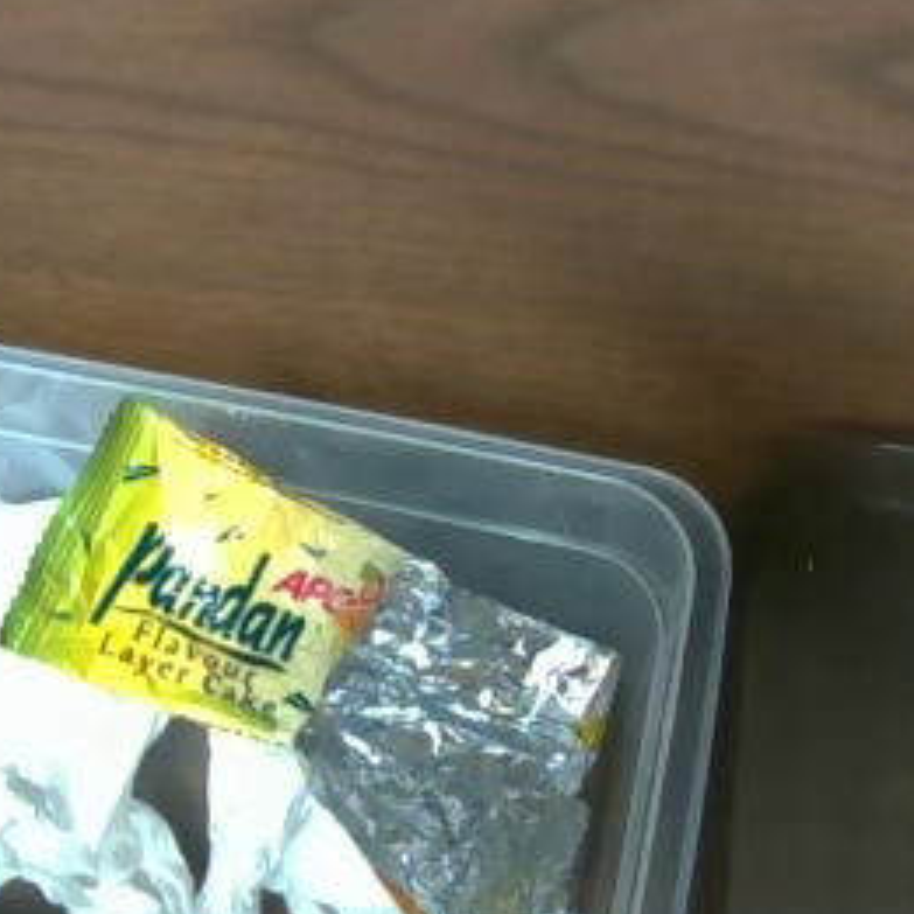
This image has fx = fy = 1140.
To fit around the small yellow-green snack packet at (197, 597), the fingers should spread 0.06 m.
